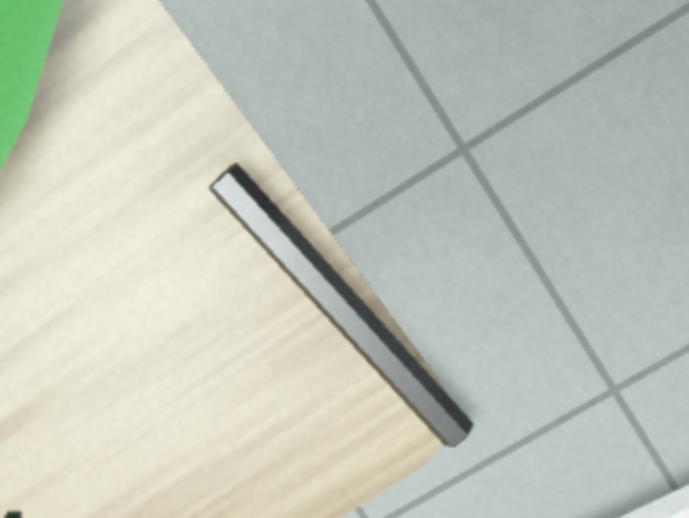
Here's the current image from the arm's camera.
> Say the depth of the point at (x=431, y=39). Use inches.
8.0 inches.
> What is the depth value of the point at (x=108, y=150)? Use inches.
8.3 inches.
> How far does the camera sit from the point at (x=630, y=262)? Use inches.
8.4 inches.
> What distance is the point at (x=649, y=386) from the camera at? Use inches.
8.6 inches.
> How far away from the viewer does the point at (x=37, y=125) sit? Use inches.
8.2 inches.
